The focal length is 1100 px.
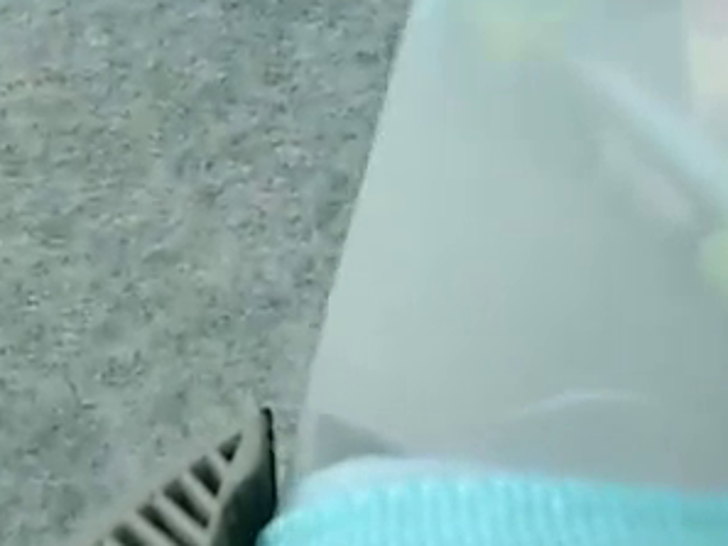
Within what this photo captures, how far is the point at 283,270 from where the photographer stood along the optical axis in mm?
234

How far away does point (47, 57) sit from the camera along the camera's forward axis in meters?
0.282

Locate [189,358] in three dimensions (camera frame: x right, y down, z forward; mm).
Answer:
(-35, 17, 224)

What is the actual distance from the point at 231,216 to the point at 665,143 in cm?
9.4

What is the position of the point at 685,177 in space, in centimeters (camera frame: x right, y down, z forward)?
(6.1, -1.8, 20.9)

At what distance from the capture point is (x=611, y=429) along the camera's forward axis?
18.4cm

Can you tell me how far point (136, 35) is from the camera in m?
0.284

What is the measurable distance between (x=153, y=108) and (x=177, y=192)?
28mm

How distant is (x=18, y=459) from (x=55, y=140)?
0.272 ft

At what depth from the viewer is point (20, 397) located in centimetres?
22.3

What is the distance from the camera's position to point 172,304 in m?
0.232

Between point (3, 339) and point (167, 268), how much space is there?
0.036m

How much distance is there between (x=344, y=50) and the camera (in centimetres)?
27.2

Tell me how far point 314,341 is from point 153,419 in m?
0.035

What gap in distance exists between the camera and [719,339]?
0.192 metres

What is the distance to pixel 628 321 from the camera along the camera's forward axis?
194 mm

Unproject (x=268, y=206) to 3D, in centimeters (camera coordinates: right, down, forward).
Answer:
(-2.1, -1.5, 24.4)
